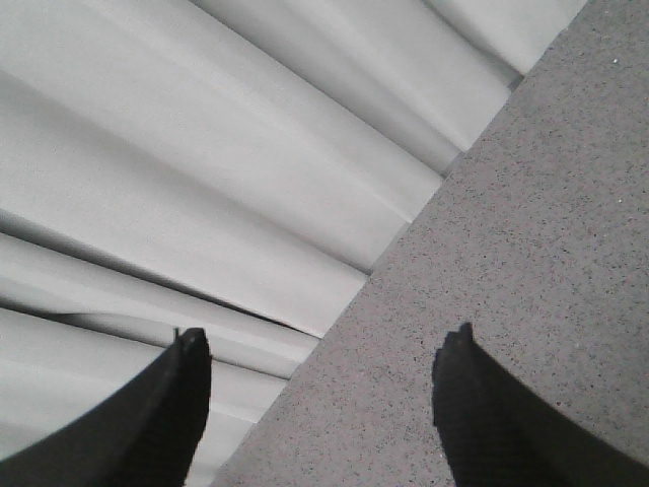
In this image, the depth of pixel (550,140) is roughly 54.4 cm.
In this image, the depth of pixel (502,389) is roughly 8.7 cm.
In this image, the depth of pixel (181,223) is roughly 49.9 cm.
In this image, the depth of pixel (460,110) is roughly 58.6 cm.
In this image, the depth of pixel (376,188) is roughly 57.4 cm.
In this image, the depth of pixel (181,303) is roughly 53.3 cm.
